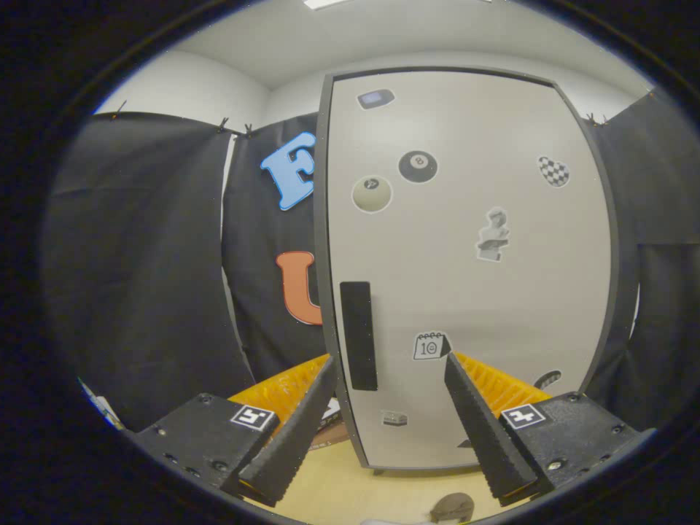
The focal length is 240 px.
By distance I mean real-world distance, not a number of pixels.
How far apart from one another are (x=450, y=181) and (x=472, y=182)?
2.3 cm

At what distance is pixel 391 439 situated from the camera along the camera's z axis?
0.26m

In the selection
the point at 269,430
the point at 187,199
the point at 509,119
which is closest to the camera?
the point at 269,430

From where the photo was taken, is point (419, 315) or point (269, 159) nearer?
point (419, 315)

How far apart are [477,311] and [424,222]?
0.397 ft

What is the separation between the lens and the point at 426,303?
0.23m

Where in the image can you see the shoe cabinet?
(465, 255)

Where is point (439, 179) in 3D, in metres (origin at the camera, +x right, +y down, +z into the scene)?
(0.090, -0.102, 0.224)

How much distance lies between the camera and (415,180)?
0.23 metres

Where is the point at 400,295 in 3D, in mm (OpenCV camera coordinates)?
(52, 39, 241)

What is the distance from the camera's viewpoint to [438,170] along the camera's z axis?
0.22m

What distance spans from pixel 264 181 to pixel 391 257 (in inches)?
36.87

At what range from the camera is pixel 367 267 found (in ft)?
0.82

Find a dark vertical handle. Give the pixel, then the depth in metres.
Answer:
[358,335], 0.256 metres

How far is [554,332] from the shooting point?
191mm

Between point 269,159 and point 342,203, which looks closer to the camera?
point 342,203

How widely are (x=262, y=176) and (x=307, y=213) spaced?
34.2 cm

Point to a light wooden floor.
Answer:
(348, 488)

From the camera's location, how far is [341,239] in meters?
0.26

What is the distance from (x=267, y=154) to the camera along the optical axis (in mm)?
978
